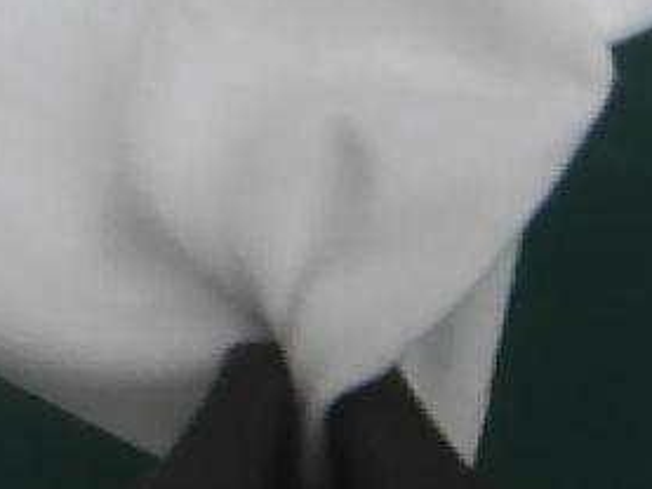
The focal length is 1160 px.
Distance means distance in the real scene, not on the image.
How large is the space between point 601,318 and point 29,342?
0.07m

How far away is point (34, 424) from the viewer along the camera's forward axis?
0.587 feet

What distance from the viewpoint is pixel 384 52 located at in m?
0.13

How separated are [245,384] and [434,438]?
0.02 m

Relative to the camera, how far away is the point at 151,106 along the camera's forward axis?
0.13 meters

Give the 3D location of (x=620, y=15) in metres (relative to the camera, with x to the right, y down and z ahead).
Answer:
(0.032, -0.025, 0.125)

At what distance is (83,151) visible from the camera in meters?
0.14

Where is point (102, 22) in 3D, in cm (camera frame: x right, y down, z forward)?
(-2.7, -2.7, 13.7)

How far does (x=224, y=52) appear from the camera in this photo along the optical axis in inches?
5.12

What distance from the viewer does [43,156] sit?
0.14 m

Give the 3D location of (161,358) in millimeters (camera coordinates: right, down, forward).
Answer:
(-20, 14, 142)

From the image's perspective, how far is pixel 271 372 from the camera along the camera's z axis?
0.11 metres

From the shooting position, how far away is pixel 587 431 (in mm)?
162

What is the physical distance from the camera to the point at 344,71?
127 mm
